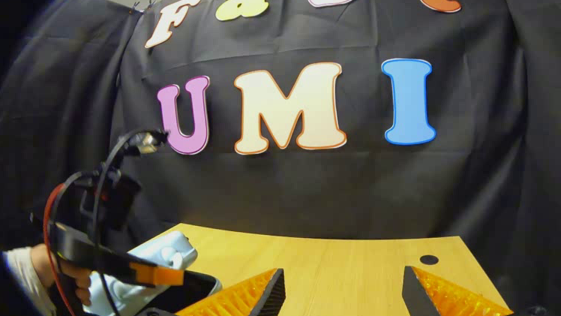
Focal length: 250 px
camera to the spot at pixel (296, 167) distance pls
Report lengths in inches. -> 30.7 in
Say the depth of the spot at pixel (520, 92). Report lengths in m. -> 0.482 m
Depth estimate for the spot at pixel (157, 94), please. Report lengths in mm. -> 925 mm
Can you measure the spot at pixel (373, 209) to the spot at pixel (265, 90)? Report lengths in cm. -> 57.2 cm
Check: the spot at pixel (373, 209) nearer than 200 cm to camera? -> yes
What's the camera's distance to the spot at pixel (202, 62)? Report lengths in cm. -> 85.5 cm
